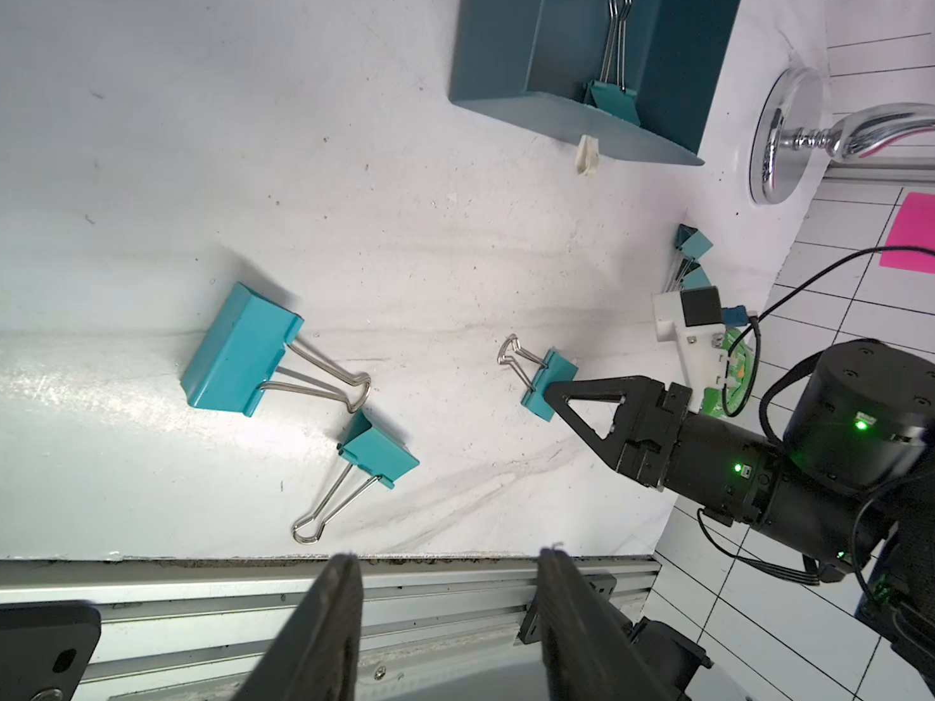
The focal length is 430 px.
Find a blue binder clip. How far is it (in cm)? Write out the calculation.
Location: (372, 453)
Endpoints: (294, 539), (389, 436)
Apparent size = sqrt((389 - 294)**2 + (539 - 436)**2) = 140 px
Real size ~ 8.5 cm
Depth = focal length * real size / apparent size = 430 * 8.5 / 140 = 26.1 cm
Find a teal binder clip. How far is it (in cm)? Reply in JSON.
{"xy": [249, 337], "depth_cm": 19.0}
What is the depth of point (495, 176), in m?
0.277
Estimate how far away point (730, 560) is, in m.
0.699
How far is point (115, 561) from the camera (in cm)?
20.5
